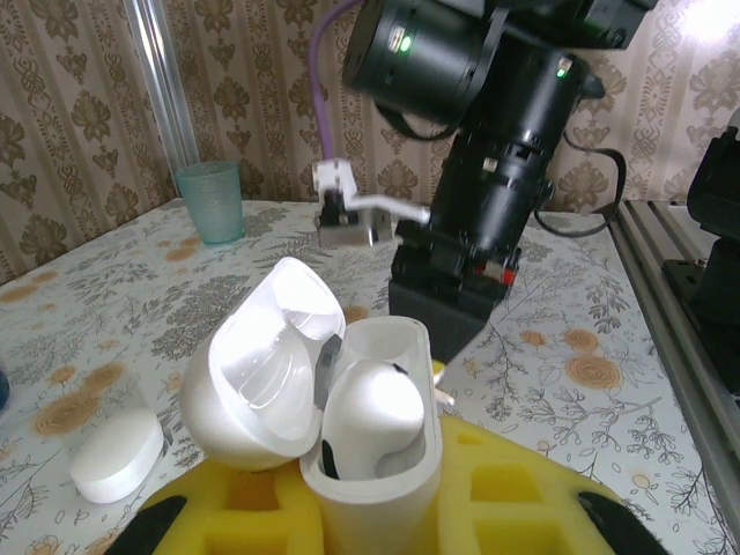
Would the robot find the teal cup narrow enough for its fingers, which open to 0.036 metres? No
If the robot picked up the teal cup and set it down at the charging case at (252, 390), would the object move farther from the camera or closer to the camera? closer
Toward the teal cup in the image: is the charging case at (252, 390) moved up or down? up
